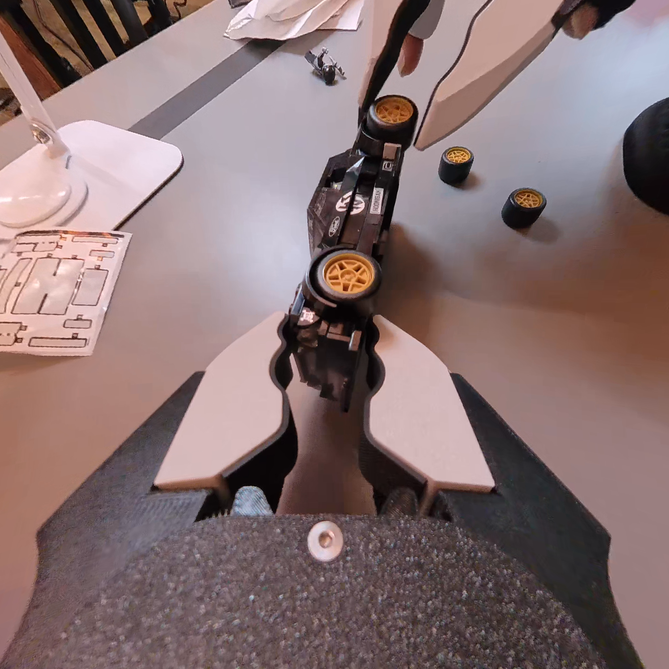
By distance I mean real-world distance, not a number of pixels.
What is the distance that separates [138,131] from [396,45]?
0.302m

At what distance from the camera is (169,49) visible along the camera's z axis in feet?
1.265

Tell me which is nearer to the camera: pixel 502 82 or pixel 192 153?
pixel 502 82

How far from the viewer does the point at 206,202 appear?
249 millimetres

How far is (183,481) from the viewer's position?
0.197 ft

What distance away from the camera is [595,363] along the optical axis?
0.538ft

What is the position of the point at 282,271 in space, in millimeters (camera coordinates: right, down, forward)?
(-38, -44, 210)

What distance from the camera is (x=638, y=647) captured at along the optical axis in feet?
0.372

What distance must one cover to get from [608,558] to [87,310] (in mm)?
320

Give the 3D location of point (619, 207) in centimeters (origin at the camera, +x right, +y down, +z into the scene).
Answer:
(20.1, -8.9, 21.1)

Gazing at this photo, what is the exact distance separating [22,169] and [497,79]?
400 millimetres

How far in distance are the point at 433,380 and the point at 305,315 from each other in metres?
0.048

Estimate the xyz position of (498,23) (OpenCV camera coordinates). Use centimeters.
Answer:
(6.0, -11.4, 11.0)

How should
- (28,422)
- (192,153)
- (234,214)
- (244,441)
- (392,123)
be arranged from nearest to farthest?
1. (244,441)
2. (392,123)
3. (28,422)
4. (234,214)
5. (192,153)

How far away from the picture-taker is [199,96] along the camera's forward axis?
327 millimetres

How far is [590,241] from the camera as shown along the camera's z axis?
20.1 cm

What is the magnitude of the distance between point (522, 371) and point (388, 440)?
0.133 meters

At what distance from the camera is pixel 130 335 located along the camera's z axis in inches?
7.70

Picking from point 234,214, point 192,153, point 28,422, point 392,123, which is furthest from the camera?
point 192,153

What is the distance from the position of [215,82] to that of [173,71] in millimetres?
69

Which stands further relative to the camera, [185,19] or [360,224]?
[185,19]

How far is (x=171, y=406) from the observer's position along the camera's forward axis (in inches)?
3.07

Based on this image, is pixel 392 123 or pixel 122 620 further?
pixel 392 123
